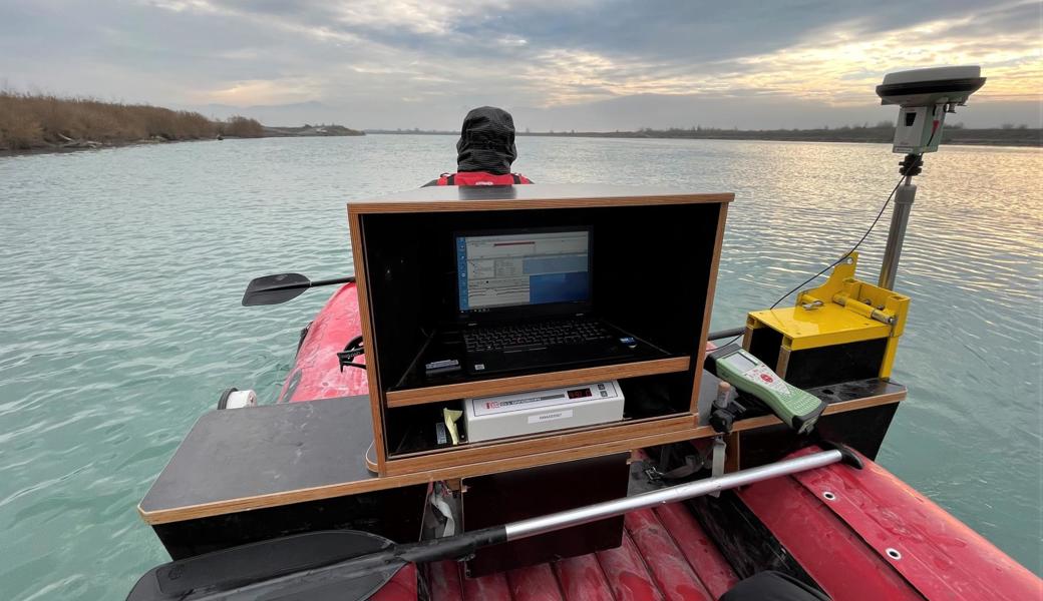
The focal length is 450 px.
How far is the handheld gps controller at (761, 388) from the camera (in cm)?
136.3
